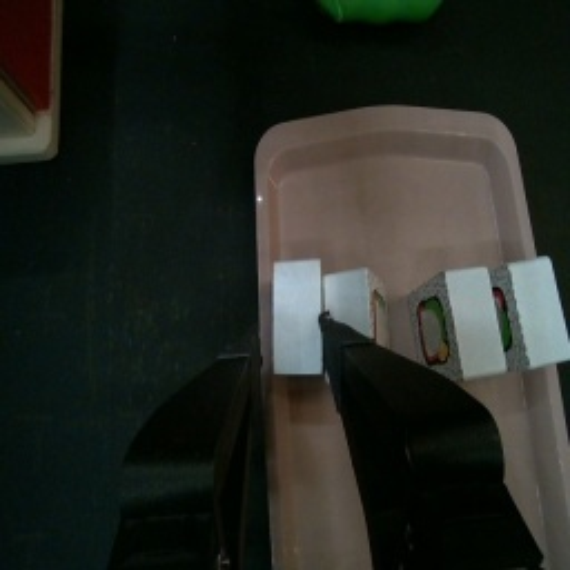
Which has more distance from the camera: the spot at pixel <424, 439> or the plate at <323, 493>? The plate at <323, 493>.
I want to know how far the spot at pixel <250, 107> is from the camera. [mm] 198mm.
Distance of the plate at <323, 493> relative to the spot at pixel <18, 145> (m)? 0.205m.
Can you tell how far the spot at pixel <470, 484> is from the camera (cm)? 7.2cm.
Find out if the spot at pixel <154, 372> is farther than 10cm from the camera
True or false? True.
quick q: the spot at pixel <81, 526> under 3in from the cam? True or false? False.
